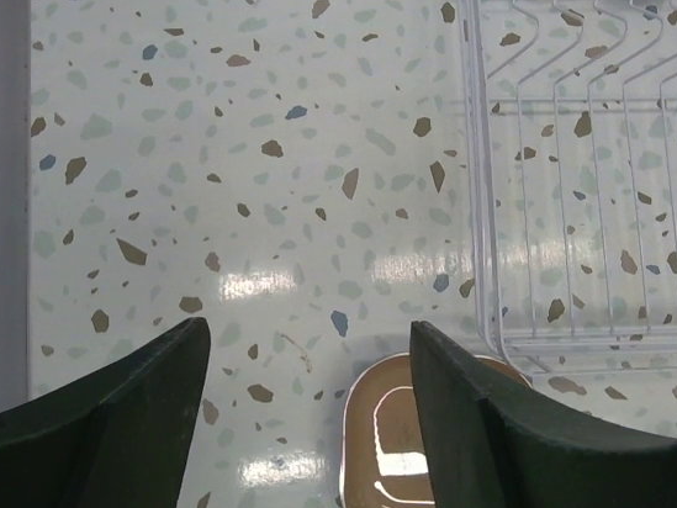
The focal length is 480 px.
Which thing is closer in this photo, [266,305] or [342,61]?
[266,305]

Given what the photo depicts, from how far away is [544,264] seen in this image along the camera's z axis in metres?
0.399

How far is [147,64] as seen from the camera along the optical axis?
42.5 cm

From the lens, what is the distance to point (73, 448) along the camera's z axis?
69 mm

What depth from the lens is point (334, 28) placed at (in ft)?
1.409

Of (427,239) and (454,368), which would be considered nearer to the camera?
(454,368)

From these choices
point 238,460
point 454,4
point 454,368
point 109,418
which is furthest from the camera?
point 454,4

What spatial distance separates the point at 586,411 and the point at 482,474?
14.17 inches

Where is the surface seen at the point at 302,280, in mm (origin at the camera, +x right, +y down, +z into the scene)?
(-30, 22, 398)

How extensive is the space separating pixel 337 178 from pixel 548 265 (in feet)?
0.625

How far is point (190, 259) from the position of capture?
15.76 inches

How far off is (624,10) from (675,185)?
0.547 ft

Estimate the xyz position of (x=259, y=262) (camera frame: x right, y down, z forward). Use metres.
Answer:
(-0.066, 0.007, 0.400)

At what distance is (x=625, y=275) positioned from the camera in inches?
15.66

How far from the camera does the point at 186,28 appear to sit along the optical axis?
0.430 meters

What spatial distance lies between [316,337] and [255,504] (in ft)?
0.450

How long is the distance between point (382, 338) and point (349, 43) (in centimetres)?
26.0

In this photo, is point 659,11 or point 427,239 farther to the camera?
point 659,11

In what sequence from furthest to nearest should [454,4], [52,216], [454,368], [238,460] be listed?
[454,4]
[52,216]
[238,460]
[454,368]

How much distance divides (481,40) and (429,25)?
48 millimetres

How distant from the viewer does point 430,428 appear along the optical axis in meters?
0.118

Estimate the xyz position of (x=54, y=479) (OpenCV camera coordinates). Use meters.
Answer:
(-0.039, 0.031, 0.065)

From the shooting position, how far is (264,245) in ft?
1.318
